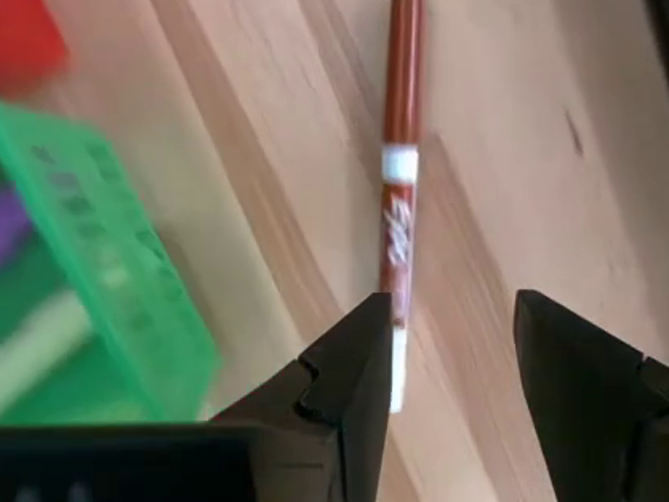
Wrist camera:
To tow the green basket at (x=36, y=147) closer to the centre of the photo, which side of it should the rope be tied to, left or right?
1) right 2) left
1)

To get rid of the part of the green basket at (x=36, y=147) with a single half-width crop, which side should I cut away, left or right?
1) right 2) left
2)

